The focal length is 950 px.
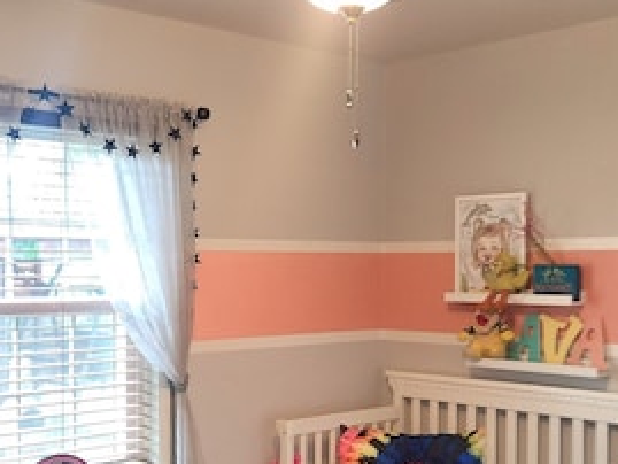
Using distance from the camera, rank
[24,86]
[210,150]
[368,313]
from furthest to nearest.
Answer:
[368,313] > [210,150] > [24,86]

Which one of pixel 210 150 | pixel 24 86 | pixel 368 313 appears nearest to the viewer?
pixel 24 86

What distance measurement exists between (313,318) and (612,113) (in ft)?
4.67

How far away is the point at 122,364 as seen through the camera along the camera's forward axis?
344cm

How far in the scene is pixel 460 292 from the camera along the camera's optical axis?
13.3 ft

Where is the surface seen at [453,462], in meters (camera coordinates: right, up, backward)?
(0.58, -0.92, -3.76)

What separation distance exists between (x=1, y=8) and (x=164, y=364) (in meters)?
1.33

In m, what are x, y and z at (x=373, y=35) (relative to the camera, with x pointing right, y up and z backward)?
(0.25, 0.77, -3.90)

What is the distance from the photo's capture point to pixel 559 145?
3.85 meters

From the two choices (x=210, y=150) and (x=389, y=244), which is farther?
(x=389, y=244)

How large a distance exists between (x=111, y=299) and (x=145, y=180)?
0.45 metres

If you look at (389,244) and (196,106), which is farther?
(389,244)

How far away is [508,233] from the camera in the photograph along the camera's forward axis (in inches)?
156

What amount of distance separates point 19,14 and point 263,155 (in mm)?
1156

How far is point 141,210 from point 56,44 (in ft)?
2.06

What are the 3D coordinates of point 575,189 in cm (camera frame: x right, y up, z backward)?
(103, 16, -380)

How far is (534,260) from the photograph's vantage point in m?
3.90

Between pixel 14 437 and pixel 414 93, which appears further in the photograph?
pixel 414 93

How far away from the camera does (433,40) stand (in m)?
3.99

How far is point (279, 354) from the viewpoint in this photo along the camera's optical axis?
3.91 m

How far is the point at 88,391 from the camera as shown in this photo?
3.33 m

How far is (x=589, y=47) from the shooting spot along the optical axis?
3761mm

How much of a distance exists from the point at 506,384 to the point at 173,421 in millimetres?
1383
